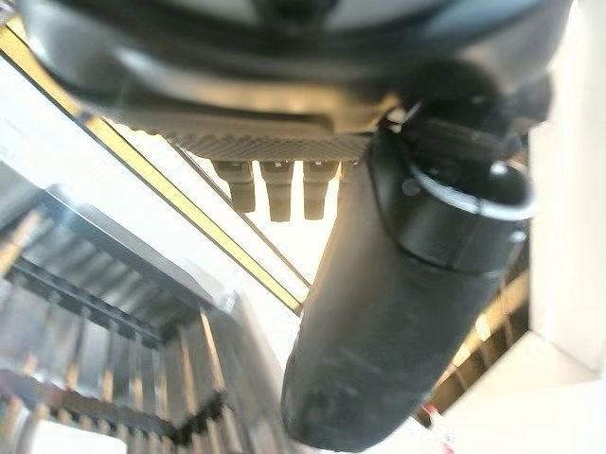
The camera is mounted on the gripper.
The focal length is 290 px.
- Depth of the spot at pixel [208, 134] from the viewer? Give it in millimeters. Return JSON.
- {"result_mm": 70}
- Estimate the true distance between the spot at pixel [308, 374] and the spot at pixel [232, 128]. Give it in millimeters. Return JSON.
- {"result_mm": 66}
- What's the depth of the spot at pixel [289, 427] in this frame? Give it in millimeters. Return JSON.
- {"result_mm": 94}
